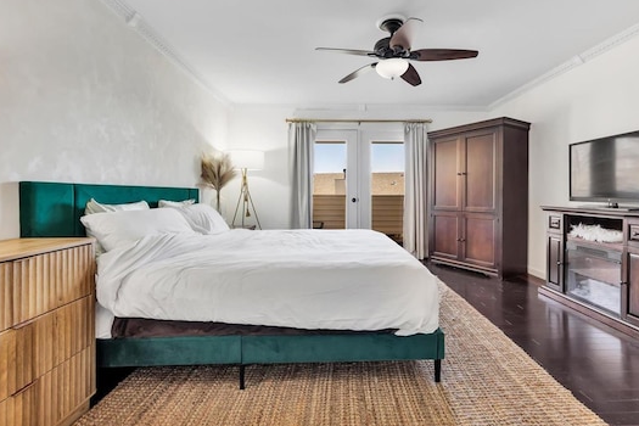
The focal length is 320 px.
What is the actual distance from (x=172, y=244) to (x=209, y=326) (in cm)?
64

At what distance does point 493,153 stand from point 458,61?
1318 millimetres

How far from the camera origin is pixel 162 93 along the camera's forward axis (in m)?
3.22

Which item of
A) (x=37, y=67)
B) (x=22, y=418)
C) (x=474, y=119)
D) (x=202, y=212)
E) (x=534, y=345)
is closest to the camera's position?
(x=22, y=418)

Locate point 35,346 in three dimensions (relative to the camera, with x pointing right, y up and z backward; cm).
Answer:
(-114, -53, -140)

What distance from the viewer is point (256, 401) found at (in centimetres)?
176

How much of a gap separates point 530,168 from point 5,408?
500 cm

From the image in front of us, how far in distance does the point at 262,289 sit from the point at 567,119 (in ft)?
12.6

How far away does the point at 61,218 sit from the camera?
2.02m

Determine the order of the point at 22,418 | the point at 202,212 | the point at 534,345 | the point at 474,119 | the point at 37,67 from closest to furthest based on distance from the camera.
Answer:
the point at 22,418
the point at 37,67
the point at 534,345
the point at 202,212
the point at 474,119

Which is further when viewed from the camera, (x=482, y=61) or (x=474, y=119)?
(x=474, y=119)

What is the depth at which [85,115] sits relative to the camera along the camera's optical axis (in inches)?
88.4

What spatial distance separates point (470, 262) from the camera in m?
4.28

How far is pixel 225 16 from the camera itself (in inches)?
102

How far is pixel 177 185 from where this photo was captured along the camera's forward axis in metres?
3.55

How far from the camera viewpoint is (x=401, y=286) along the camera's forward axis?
1751mm

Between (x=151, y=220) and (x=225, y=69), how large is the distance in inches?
88.8

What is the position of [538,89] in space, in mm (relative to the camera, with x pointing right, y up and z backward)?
(2839, 1599, -3906)

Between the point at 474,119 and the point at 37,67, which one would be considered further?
the point at 474,119

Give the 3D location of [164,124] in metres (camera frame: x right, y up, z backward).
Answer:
(-1.53, 0.89, -3.28)

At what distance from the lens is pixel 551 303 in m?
3.05

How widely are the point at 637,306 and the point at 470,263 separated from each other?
6.63ft
